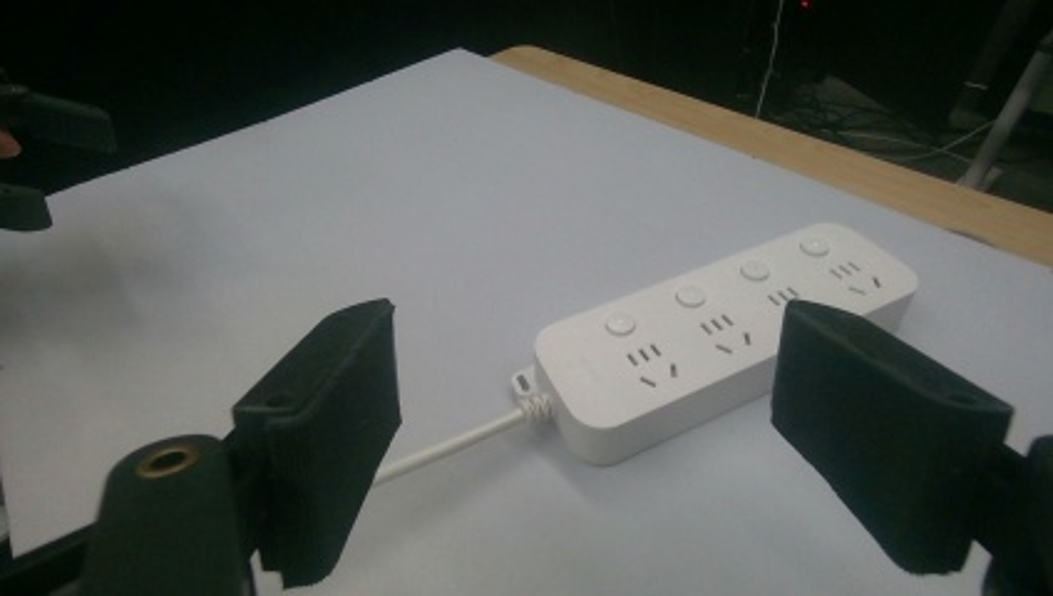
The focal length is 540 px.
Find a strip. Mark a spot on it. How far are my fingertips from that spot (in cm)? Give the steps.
Where the fingertips would meet: pixel (567, 339), depth ≈ 11.2 cm
Strip: pixel (726, 338), depth ≈ 25.3 cm
Ahead = object depth − fingertip depth = 25.3 − 11.2 = 14.1 cm
Right of the fingertips ≈ 8.6 cm
Down from the fingertips ≈ 1.0 cm
Straight-line distance = √(ahead² + right² + down²) = √(14.1² + 8.6² + 1.0²) = 16.5 cm
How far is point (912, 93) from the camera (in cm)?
151.8
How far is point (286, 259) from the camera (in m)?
0.38
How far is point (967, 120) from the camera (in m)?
1.70
